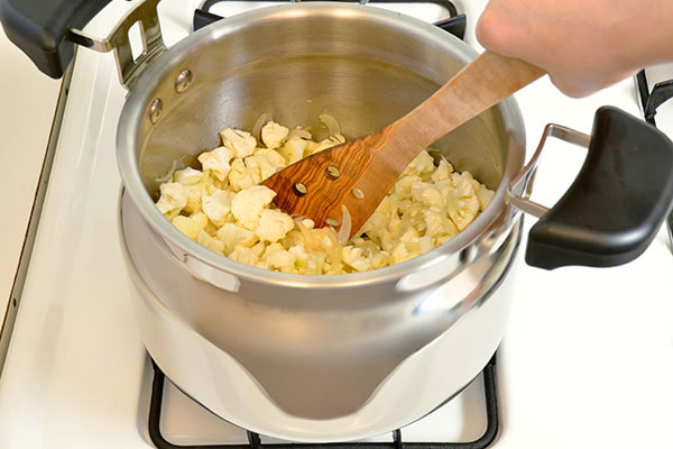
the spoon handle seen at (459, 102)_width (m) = 0.02
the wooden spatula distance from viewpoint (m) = 0.74
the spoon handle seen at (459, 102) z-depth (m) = 0.70
